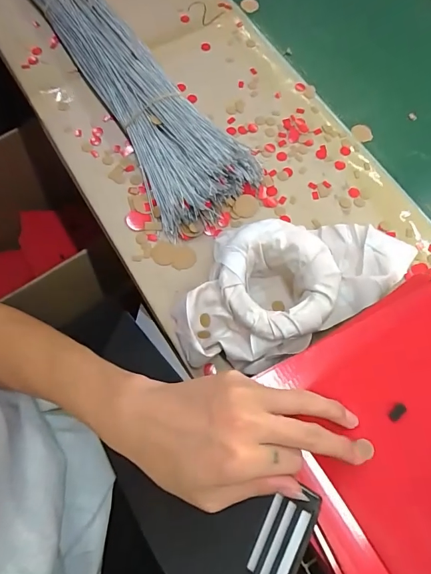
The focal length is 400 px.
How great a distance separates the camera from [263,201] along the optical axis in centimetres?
47.5

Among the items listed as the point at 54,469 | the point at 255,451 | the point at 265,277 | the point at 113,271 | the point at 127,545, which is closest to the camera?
the point at 255,451

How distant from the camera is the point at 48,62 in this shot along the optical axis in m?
0.555

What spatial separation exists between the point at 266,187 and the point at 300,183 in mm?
46

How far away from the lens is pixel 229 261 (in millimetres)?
385

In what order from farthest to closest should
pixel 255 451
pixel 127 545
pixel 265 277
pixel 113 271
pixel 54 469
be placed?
1. pixel 113 271
2. pixel 127 545
3. pixel 265 277
4. pixel 54 469
5. pixel 255 451

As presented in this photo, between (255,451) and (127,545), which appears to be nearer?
(255,451)

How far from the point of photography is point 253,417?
0.247 m

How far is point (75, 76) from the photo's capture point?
1.771 ft

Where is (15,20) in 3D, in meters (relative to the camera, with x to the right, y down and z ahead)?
(-0.295, -0.394, 0.584)

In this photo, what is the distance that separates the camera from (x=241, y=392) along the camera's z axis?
0.847ft

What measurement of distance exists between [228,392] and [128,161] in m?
0.344

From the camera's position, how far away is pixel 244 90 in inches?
20.99

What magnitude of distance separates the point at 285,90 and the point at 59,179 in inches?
25.20

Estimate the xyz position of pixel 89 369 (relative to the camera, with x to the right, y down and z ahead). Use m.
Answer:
(-0.095, 0.062, 0.311)

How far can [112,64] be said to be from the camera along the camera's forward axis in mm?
504

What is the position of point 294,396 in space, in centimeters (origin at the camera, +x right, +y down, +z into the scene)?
(5.2, 7.2, 26.3)

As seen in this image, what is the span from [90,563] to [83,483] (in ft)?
0.242

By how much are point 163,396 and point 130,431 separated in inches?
1.20

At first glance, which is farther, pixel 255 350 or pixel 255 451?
pixel 255 350

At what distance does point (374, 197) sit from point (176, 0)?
16.26 inches

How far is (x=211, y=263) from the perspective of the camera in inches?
17.35

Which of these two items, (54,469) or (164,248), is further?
(164,248)
